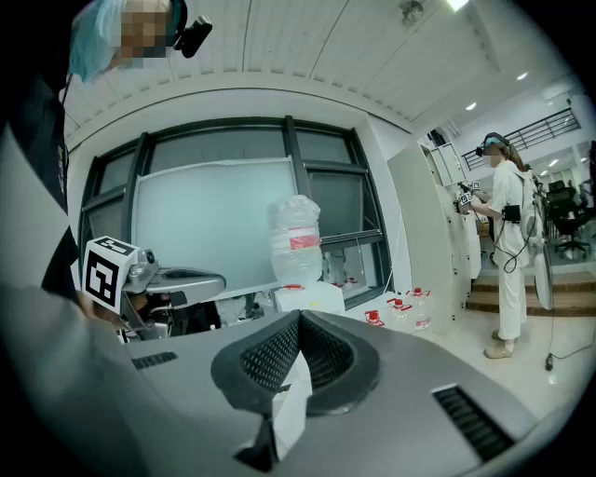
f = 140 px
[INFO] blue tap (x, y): no blue tap in view
